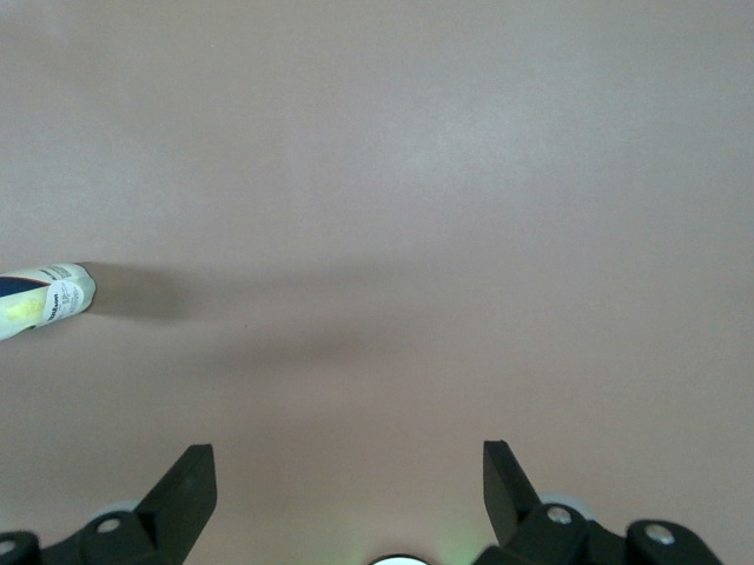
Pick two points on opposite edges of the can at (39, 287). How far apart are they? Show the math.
Actual size: about 6.7 cm
Opposite edges: (33, 269), (51, 321)
Size in pixels = sqrt((51 - 33)^2 + (321 - 269)^2) = 55 px
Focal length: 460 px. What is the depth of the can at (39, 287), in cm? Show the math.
Distance from the camera = focal length * actual size / size in pixels = 460 * 6.7 / 55 = 56.0 cm
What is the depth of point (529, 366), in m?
0.634
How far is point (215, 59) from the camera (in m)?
0.574
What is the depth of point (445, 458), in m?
0.667
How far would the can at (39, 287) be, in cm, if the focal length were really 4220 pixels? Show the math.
Distance from the camera = focal length * actual size / size in pixels = 4220 * 6.7 / 55 = 514.1 cm
